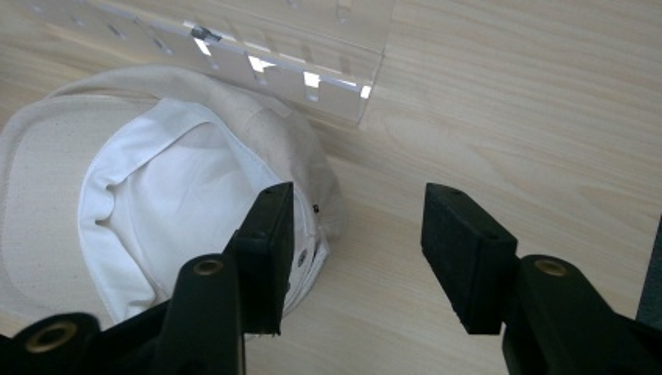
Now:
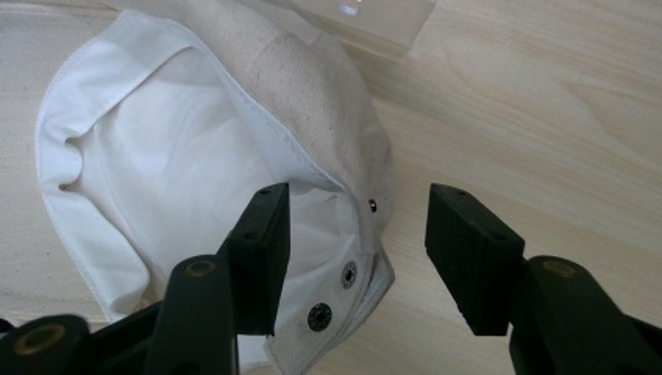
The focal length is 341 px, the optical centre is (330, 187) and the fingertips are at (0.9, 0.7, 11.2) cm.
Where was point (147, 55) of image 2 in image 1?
[174, 128]
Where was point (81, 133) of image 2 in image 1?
[118, 182]
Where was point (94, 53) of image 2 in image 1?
[137, 126]
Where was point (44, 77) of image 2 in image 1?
[99, 143]
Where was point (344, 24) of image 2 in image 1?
[312, 107]
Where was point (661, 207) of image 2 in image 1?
[554, 235]
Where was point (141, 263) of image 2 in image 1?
[149, 286]
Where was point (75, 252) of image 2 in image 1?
[97, 276]
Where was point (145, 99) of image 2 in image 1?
[168, 159]
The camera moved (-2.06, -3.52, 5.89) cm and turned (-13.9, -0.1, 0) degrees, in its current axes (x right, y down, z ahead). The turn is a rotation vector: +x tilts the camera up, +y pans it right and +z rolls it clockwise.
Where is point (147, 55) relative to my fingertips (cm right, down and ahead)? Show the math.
Match in image 1: (174, 128)
Lens distortion: small
With the camera's turn undone = (174, 128) rotated by (13.9, 0.1, 0) degrees = (163, 37)
Disparity in y = 37 - 55 = -18 px
Pixels from centre = 37 - 187 = -150 px
Depth = (focal length * move down - pixels from centre * move ahead) / disparity = (341 * (-3.52) - (-150) * 5.89) / (-18) = (-1200.32 - (-883.5)) / (-18) = -316.82 / (-18) = 17.6 cm
Right of the camera = (x - centre x) * depth / focal length = (147 - 330) * 17.6 / 341 = -9.4 cm
Down from the camera = (y - centre y) * depth / focal length = (55 - 187) * 17.6 / 341 = -6.8 cm
Offset = (right, down, depth) - fingertips = (-9.4, -6.8, 17.6) - (0.9, 0.7, 11.2) = (-10.3, -7.5, 6.4) cm
If I closed now, would that point be between the fingertips? no
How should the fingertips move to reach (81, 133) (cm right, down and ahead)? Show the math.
Match in image 1: (118, 182)
Lens distortion: small
With the camera's turn undone = (118, 182) rotated by (13.9, 0.1, 0) degrees = (112, 97)
Disparity in y = 97 - 133 = -36 px
Pixels from centre = 97 - 187 = -90 px
Depth = (focal length * move down - pixels from centre * move ahead) / disparity = (341 * (-3.52) - (-90) * 5.89) / (-36) = (-1200.32 - (-530.1)) / (-36) = -670.22 / (-36) = 18.6 cm
Right of the camera = (x - centre x) * depth / focal length = (81 - 330) * 18.6 / 341 = -13.6 cm
Down from the camera = (y - centre y) * depth / focal length = (133 - 187) * 18.6 / 341 = -2.9 cm
Offset = (right, down, depth) - fingertips = (-13.6, -2.9, 18.6) - (0.9, 0.7, 11.2) = (-14.5, -3.6, 7.4) cm
If I closed now, would that point be between the fingertips? no
